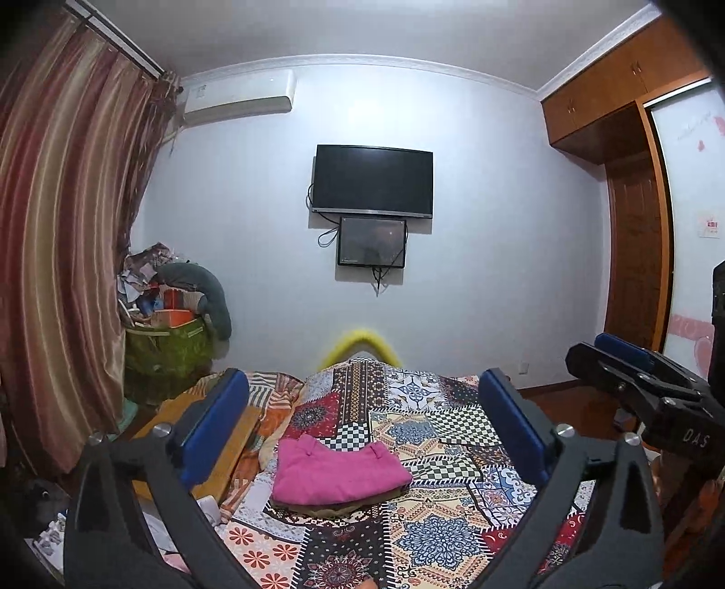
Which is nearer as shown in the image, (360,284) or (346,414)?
(346,414)

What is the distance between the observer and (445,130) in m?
1.627

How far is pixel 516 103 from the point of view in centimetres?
161.4

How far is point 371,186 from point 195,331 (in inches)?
53.90

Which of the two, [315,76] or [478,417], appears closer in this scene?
[478,417]

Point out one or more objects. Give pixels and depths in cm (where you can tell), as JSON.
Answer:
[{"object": "patterned bedspread", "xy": [431, 453], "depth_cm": 56.6}, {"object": "TV", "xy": [372, 181], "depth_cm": 158.3}, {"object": "wooden wardrobe", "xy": [630, 218]}, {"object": "curtain", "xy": [59, 254]}, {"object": "green bin", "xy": [172, 354], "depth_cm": 124.1}]

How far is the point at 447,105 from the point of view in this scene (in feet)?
5.262

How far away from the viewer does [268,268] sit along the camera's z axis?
5.513 ft

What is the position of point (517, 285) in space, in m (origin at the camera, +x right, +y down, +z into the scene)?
(1.093, -0.048, 1.776)

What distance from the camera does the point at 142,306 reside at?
4.265 ft

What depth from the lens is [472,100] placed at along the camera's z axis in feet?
5.262

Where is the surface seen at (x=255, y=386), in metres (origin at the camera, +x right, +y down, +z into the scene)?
(-0.458, 0.397, 1.071)

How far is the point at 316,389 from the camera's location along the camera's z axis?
0.940 m

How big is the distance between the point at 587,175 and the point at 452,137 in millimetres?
1376

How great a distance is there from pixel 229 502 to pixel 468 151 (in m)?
2.131

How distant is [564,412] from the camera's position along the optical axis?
154.9cm

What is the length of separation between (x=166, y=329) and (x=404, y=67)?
2336mm

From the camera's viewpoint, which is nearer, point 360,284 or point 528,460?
point 528,460
